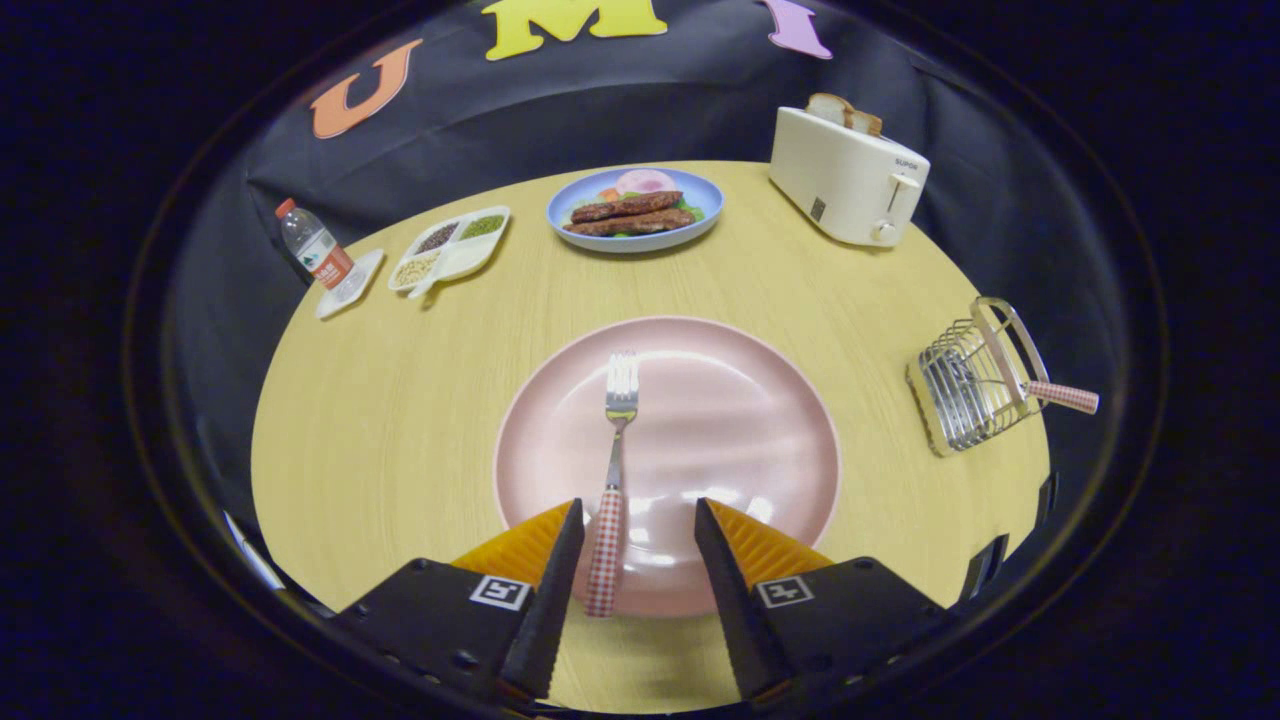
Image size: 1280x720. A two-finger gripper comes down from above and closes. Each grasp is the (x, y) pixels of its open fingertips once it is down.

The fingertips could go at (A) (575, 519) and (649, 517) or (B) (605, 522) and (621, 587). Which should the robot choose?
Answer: A

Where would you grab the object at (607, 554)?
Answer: [[583, 507], [642, 510]]

